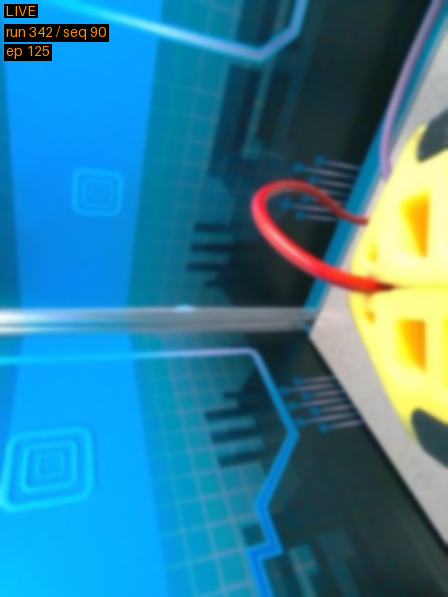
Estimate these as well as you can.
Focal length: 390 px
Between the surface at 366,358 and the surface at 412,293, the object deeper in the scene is the surface at 366,358.
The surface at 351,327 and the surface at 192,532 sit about 455 millimetres from each other.
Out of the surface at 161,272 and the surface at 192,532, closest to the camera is the surface at 192,532.
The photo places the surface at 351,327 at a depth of 761 millimetres.
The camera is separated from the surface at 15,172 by 575 millimetres.
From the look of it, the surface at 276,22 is 554 millimetres from the camera.
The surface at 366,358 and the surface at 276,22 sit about 570 millimetres from each other.
